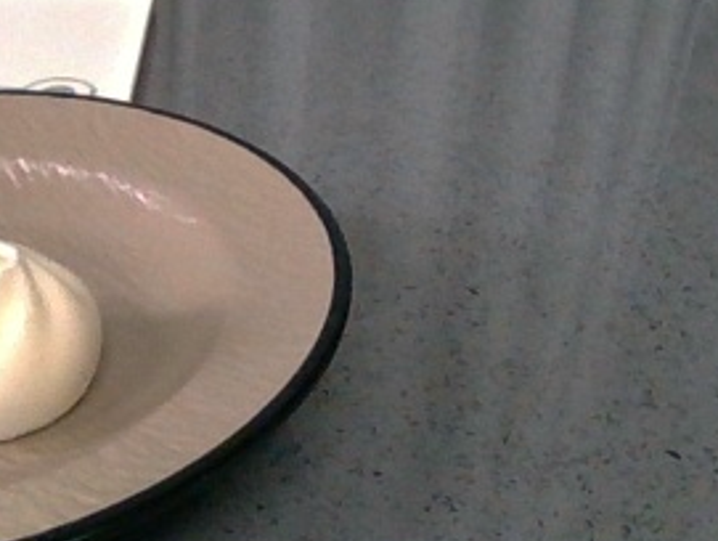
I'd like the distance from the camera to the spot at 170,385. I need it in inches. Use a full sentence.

Along the camera's viewing axis, the spot at 170,385 is 10.2 inches out.

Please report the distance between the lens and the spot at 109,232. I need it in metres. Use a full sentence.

The spot at 109,232 has a depth from the camera of 0.321 metres.

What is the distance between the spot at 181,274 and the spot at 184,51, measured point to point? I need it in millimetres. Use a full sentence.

The segment joining the spot at 181,274 and the spot at 184,51 has a length of 273 millimetres.

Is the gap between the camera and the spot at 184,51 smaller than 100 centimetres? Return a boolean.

True

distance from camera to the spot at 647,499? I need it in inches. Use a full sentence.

The camera is separated from the spot at 647,499 by 11.2 inches.

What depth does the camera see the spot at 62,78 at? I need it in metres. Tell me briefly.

The spot at 62,78 is at a depth of 0.496 metres.

